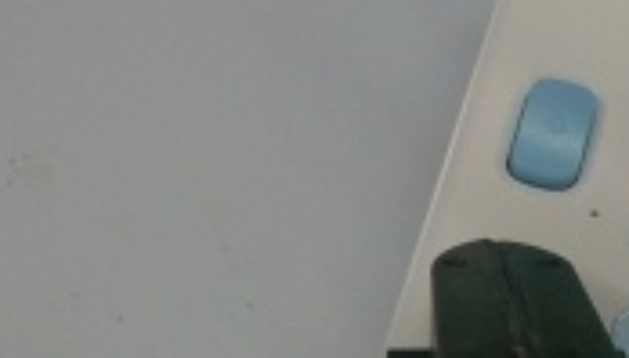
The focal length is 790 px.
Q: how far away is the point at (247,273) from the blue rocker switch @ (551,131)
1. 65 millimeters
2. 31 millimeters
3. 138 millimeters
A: 1.
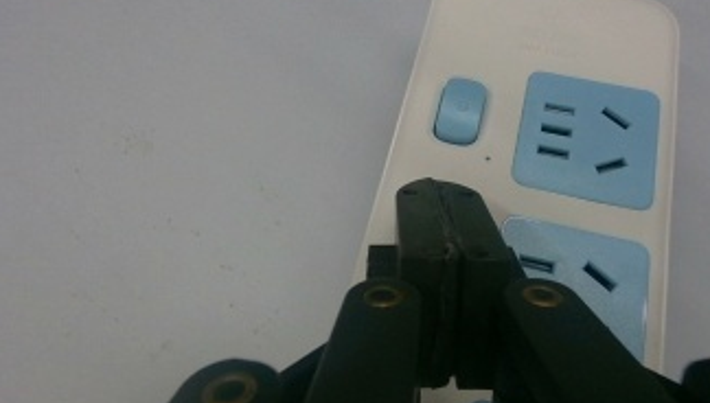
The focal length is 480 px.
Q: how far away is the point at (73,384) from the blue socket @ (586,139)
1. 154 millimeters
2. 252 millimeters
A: 1.
